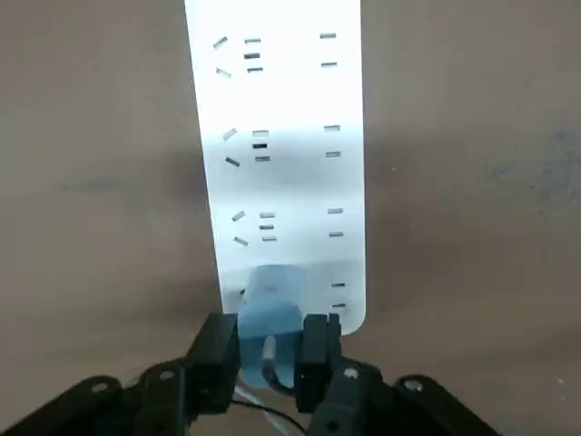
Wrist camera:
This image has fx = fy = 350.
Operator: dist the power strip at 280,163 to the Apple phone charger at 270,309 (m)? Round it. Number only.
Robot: 0.08
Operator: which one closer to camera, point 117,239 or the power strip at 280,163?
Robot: power strip at 280,163
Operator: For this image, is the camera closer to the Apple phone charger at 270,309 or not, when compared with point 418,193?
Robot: yes
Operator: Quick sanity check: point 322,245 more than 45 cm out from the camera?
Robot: no
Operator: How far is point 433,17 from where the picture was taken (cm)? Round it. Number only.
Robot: 18
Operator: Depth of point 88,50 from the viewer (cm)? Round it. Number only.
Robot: 18
